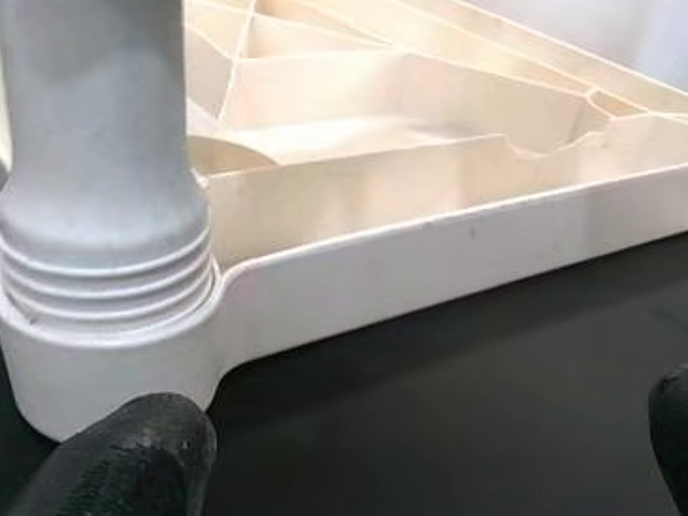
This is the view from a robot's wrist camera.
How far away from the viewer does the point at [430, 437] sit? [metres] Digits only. 0.224
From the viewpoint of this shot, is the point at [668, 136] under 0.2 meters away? no
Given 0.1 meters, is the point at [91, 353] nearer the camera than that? no
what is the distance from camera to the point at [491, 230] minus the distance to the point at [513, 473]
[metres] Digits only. 0.063
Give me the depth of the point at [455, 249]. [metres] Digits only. 0.272
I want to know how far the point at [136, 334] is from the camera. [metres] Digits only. 0.185
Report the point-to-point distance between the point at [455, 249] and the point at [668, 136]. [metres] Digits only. 0.189
